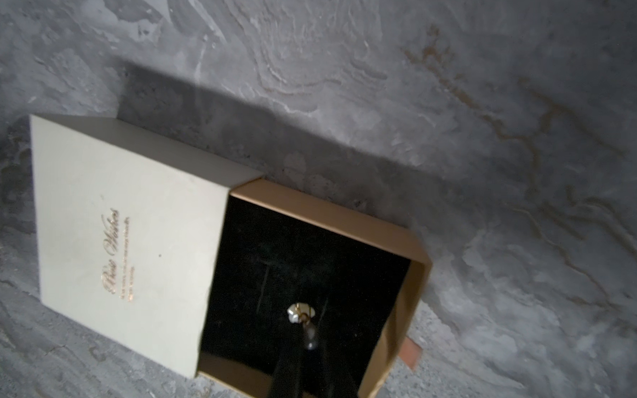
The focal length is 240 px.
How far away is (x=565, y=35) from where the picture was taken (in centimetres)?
8.8

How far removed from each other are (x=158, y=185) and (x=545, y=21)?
0.15 metres

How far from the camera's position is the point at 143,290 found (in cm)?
10.5

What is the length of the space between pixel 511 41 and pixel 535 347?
125 millimetres

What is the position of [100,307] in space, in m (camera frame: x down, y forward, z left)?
(0.049, 0.112, 0.105)

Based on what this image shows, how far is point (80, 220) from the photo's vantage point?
0.336 feet

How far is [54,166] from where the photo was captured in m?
0.10

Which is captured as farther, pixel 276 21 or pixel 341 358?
pixel 276 21

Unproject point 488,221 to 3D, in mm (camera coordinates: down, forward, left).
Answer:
(9, 106, -74)

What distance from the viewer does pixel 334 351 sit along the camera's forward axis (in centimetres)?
7.6

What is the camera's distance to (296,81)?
0.11 meters

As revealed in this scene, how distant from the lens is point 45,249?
0.361ft

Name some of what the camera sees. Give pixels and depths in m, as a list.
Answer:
- jewelry box [121, 228]: 0.100 m

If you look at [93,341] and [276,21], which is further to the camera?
[93,341]

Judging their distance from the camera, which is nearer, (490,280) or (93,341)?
(490,280)

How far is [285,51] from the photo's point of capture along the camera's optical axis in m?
0.10

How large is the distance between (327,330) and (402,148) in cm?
7.5
